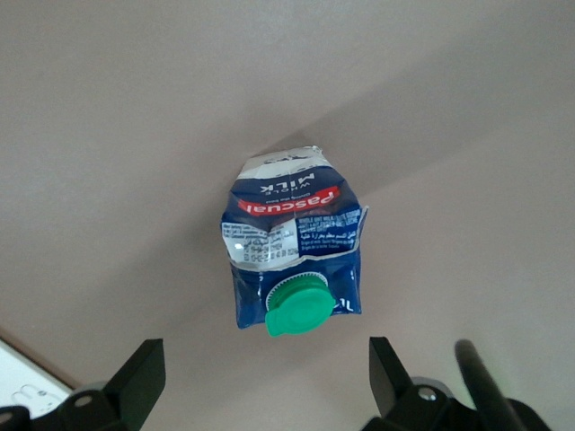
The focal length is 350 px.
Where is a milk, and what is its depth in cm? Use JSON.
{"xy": [293, 242], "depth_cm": 15.7}
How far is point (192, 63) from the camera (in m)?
0.310
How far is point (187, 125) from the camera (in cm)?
33.1
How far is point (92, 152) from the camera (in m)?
0.339
